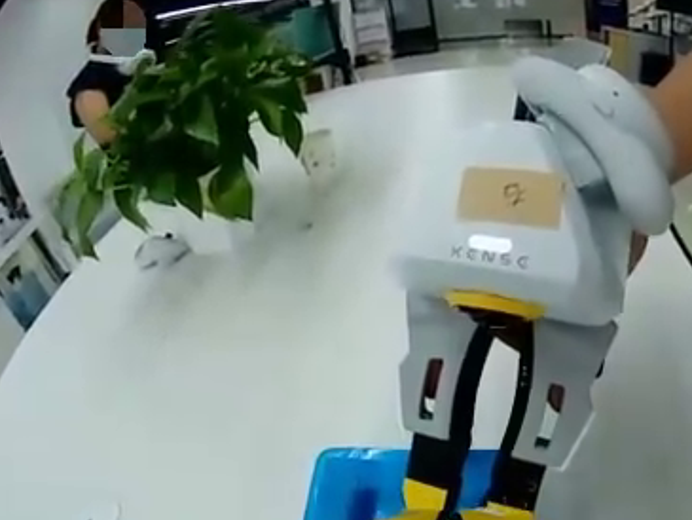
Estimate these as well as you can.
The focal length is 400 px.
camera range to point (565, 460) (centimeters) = 12.8
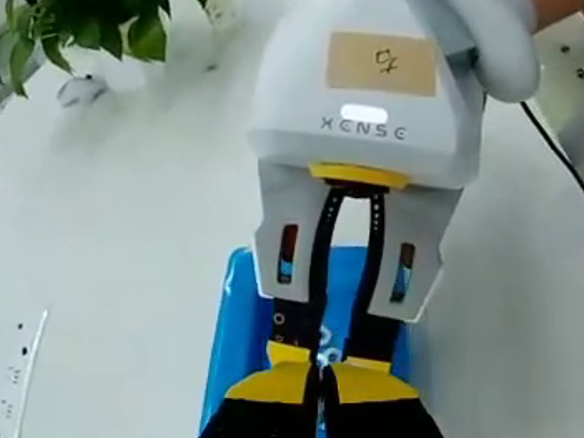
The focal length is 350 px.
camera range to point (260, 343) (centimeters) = 25.7
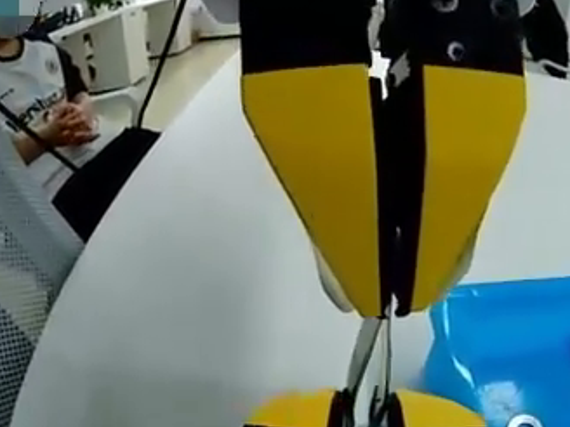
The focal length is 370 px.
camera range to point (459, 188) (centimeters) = 6.1
